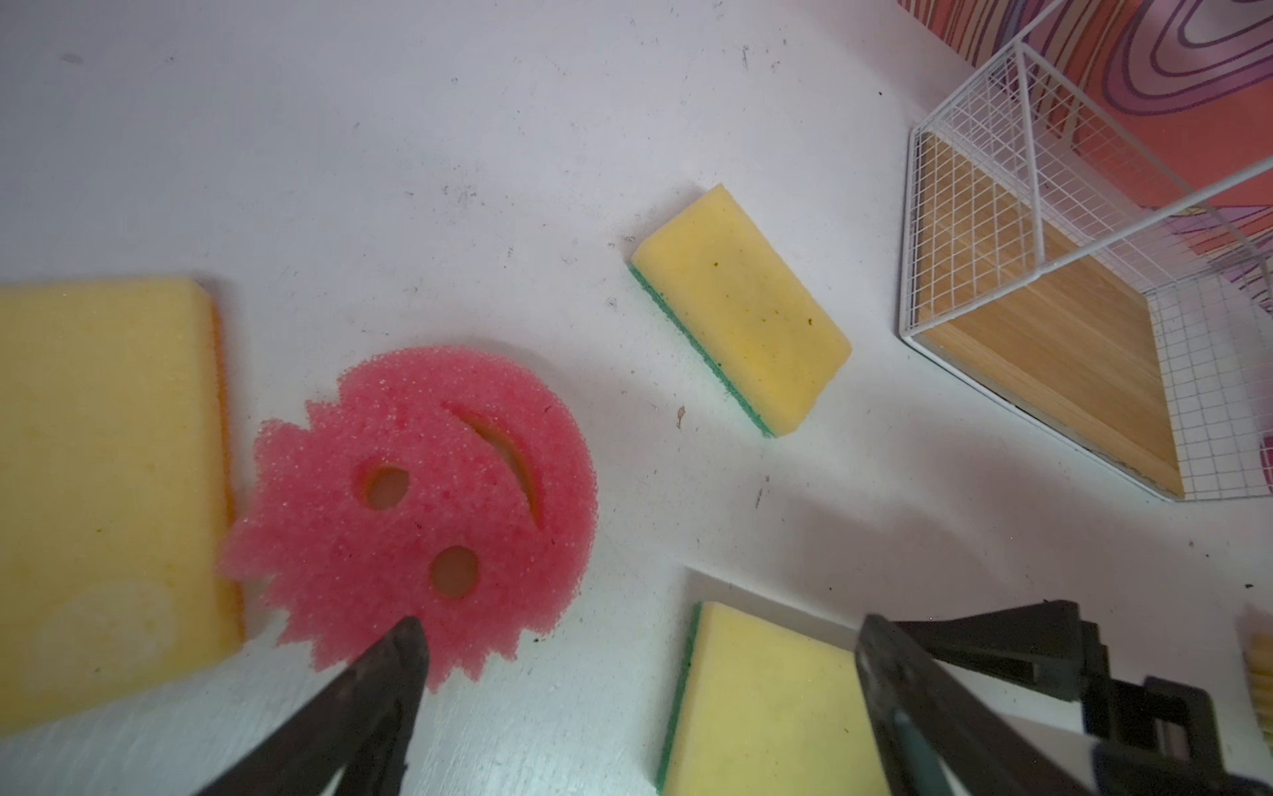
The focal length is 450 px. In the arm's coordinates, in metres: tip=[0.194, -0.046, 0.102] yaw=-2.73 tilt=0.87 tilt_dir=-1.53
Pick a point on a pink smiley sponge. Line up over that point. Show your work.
Pink smiley sponge: pixel (466, 551)
Going straight down, the gripper lands at: (569, 611)
Gap right in the picture ≈ -0.034 m
Gap up in the picture ≈ 0.018 m
Picture right, in the arm's axes = (cos(yaw), sin(yaw)) = (cos(-2.73), sin(-2.73)) = (-0.916, -0.400)
Picture up, in the arm's axes = (-sin(yaw), cos(yaw)) = (0.400, -0.916)
Move = gap right · picture right + gap up · picture up = -0.034 · (-0.916, -0.400) + 0.018 · (0.400, -0.916) = (0.038, -0.003) m
New position = tip + move = (0.194, -0.046) + (0.038, -0.003) = (0.232, -0.049) m
Distance to move = √(0.038² + (-0.003)²) = 0.038 m
Lined up to begin with (within 0.02 m)? 0.038 ≥ 0.02, so no
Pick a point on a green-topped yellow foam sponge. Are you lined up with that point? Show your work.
Green-topped yellow foam sponge: pixel (709, 266)
Going straight down, the gripper lands at: (569, 611)
Gap right in the picture ≈ 0.069 m
Gap up in the picture ≈ 0.146 m
Picture right, in the arm's axes = (cos(yaw), sin(yaw)) = (cos(-2.73), sin(-2.73)) = (-0.916, -0.400)
Picture up, in the arm's axes = (-sin(yaw), cos(yaw)) = (0.400, -0.916)
Move = gap right · picture right + gap up · picture up = 0.069 · (-0.916, -0.400) + 0.146 · (0.400, -0.916) = (-0.005, -0.161) m
New position = tip + move = (0.194, -0.046) + (-0.005, -0.161) = (0.189, -0.207) m
Distance to move = √((-0.005)² + (-0.161)²) = 0.161 m
Lined up (within 0.02 m)? 0.161 ≥ 0.02, so no
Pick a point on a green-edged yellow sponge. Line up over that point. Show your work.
Green-edged yellow sponge: pixel (771, 725)
Going straight down, the gripper lands at: (569, 611)
Gap right in the picture ≈ 0.088 m
Gap up in the picture ≈ -0.044 m
Picture right, in the arm's axes = (cos(yaw), sin(yaw)) = (cos(-2.73), sin(-2.73)) = (-0.916, -0.400)
Picture up, in the arm's axes = (-sin(yaw), cos(yaw)) = (0.400, -0.916)
Move = gap right · picture right + gap up · picture up = 0.088 · (-0.916, -0.400) + (-0.044) · (0.400, -0.916) = (-0.098, 0.005) m
New position = tip + move = (0.194, -0.046) + (-0.098, 0.005) = (0.096, -0.041) m
Distance to move = √((-0.098)² + 0.005²) = 0.098 m
Lined up to begin with (within 0.02 m)? 0.098 ≥ 0.02, so no
